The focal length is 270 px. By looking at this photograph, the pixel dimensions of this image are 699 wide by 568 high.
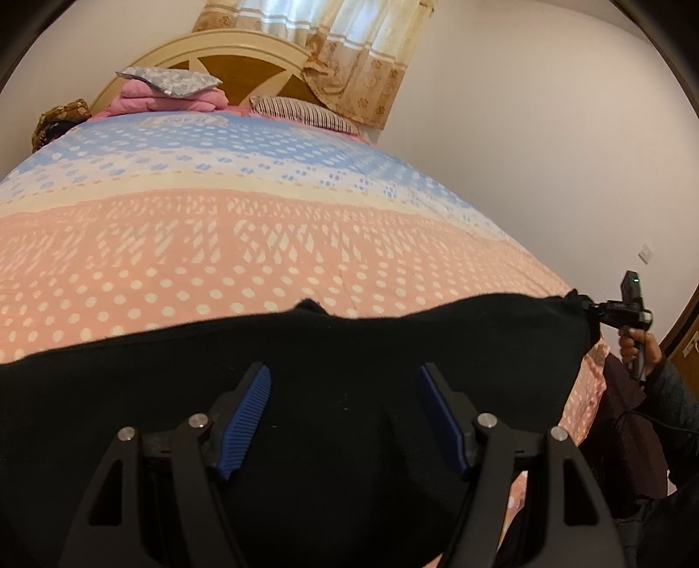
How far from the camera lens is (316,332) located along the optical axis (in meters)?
0.167

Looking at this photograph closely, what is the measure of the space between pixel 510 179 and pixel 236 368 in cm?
173.5

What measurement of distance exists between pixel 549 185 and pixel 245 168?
5.055 feet

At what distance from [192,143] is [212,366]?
0.546 m

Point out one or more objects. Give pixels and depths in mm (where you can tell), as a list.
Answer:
- striped pillow [302, 112]: 1208 mm
- grey pillow [171, 83]
- white wall [546, 153]: 1040 mm
- pink dotted bedspread [219, 245]: 231 mm
- wooden headboard [245, 57]
- curtain [350, 48]

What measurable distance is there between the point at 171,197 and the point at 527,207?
64.43 inches

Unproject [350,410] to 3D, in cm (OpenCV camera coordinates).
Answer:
(0.5, 6.0, 13.7)

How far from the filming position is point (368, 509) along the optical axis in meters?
0.095

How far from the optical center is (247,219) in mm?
282

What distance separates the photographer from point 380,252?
32.8 centimetres

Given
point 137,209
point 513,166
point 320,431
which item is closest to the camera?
point 320,431

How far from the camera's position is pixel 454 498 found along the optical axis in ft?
0.329

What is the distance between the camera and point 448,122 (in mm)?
1575

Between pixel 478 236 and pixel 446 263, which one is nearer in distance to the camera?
pixel 446 263

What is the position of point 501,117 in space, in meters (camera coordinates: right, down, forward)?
(1.040, -1.185, 1.228)

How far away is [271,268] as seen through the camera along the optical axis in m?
0.235

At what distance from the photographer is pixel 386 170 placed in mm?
813

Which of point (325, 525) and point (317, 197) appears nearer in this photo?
point (325, 525)
